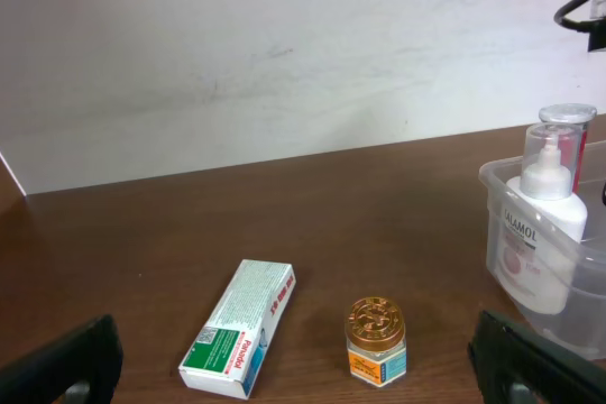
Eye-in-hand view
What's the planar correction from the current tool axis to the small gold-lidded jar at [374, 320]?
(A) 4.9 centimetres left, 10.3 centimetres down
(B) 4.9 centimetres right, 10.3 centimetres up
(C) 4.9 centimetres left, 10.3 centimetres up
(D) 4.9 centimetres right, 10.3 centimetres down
D
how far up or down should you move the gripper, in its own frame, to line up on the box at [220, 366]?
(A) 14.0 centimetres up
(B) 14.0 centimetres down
B
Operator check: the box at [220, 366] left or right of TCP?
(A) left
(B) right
A
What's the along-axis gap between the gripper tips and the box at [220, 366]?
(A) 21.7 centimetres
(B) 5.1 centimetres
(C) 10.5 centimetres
C
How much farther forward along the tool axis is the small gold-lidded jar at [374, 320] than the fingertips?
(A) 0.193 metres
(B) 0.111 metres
B
